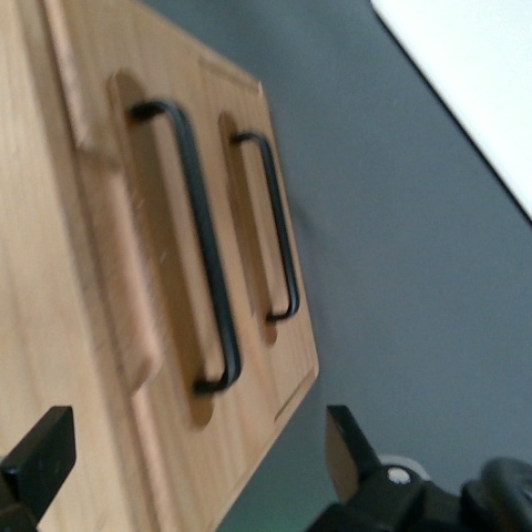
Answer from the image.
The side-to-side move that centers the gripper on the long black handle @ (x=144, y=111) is 3.3 centimetres left.
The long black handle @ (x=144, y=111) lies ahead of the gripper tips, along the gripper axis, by 9.3 centimetres.
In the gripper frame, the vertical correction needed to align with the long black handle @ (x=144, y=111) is 12.7 centimetres up.
